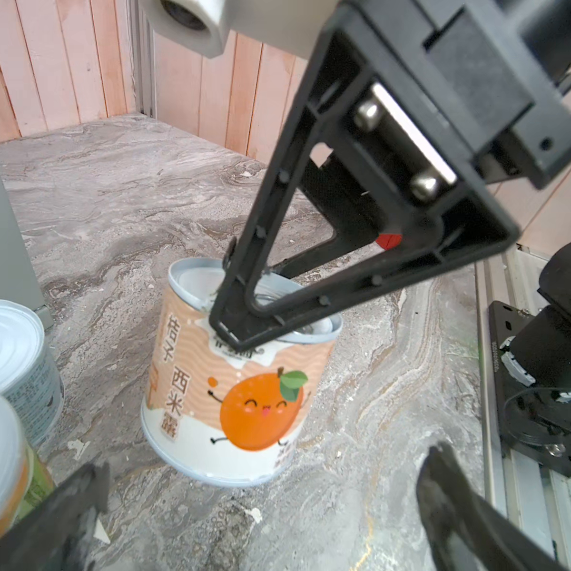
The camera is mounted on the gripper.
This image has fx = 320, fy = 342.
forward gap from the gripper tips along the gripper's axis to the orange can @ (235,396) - 2.3 cm
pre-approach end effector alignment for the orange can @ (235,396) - left by 0.7 cm, then up by 0.8 cm
